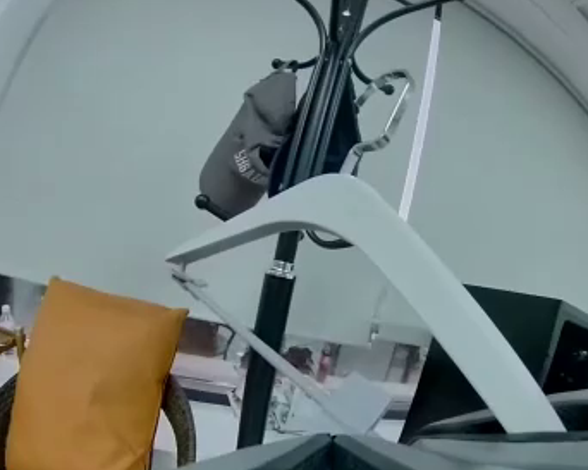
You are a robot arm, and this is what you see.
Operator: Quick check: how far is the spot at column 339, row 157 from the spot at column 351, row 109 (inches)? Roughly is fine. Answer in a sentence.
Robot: Measured in 3D, the distance from the spot at column 339, row 157 to the spot at column 351, row 109 is 3 inches.
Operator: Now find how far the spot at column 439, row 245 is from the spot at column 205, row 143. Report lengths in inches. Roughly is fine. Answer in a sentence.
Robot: The spot at column 205, row 143 and the spot at column 439, row 245 sit about 36 inches from each other.
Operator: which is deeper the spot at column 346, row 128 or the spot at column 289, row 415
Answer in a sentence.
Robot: Of the spot at column 346, row 128 and the spot at column 289, row 415, the camera is farther from the spot at column 289, row 415.
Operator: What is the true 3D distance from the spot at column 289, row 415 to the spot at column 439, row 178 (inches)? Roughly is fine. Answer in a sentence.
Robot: Going straight from the spot at column 289, row 415 to the spot at column 439, row 178 covers 42 inches.
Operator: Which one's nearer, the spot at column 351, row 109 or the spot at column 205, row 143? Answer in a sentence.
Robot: For the spot at column 351, row 109 versus the spot at column 205, row 143, closer to the camera is the spot at column 351, row 109.
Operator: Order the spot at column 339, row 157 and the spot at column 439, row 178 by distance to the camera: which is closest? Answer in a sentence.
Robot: Comparing the spot at column 339, row 157 and the spot at column 439, row 178, the smaller distance from the camera belongs to the spot at column 339, row 157.
